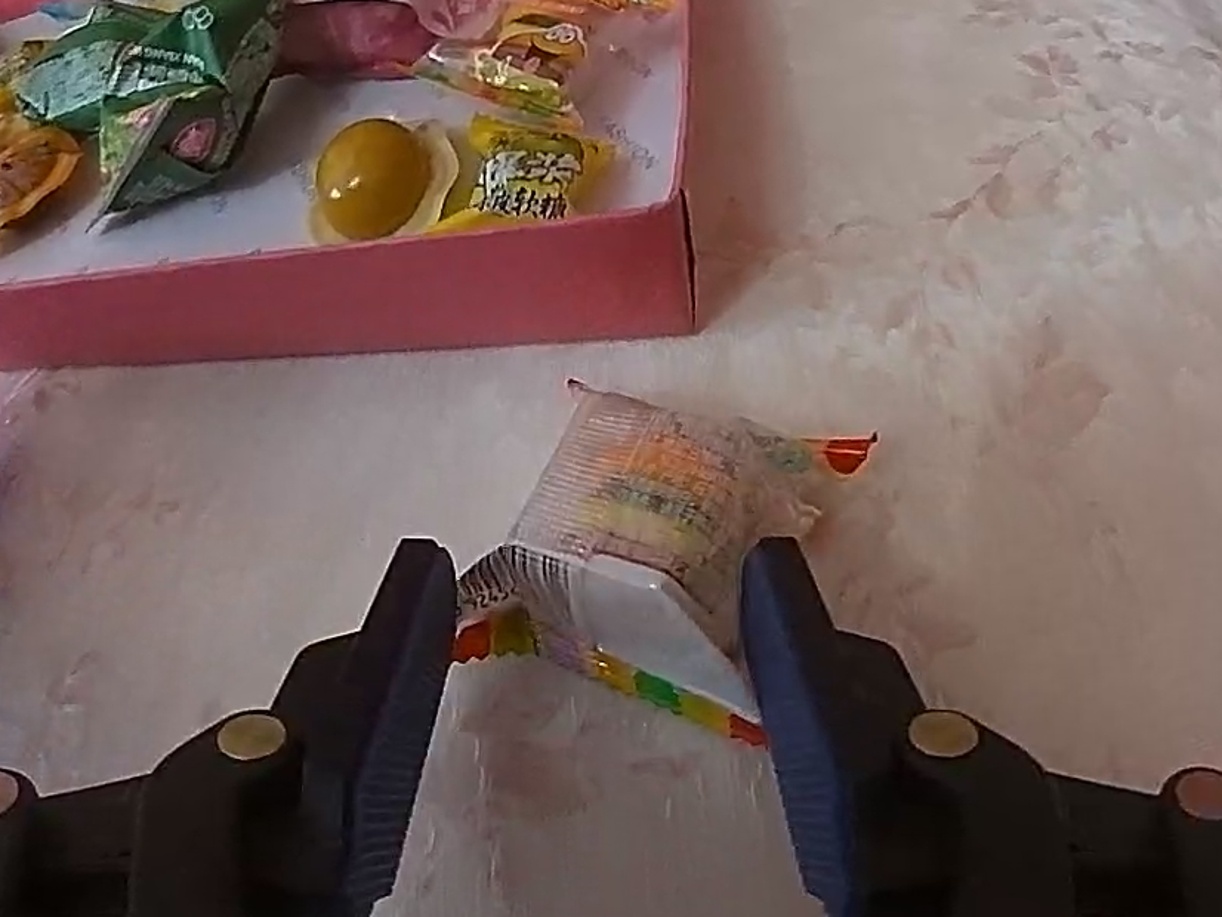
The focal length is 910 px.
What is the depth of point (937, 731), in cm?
7.6
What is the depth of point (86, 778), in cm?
12.1
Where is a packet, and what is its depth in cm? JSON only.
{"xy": [630, 540], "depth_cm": 11.6}
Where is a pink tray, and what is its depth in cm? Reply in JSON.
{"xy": [614, 274], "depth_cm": 15.3}
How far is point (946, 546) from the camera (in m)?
0.132
